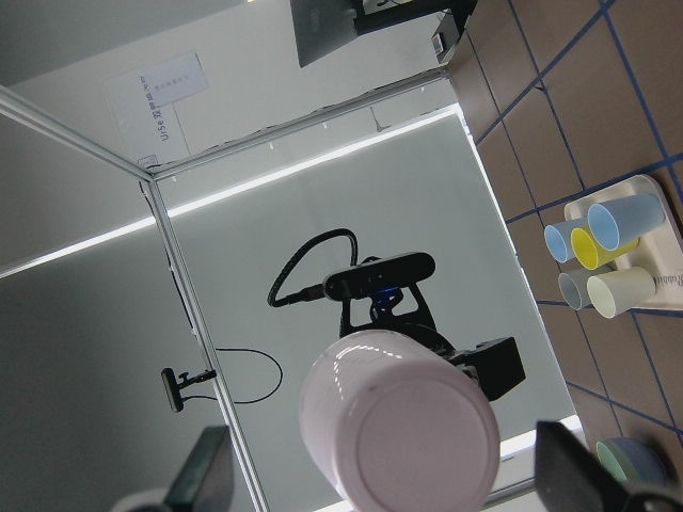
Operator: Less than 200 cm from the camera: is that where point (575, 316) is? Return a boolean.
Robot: True
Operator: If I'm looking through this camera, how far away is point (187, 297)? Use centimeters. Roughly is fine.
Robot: 138 cm
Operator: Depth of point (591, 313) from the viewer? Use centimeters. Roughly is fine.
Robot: 108 cm
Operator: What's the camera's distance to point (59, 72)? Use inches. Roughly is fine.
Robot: 101 in
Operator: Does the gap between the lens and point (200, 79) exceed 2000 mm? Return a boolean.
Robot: True
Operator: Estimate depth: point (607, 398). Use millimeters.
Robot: 1157 mm
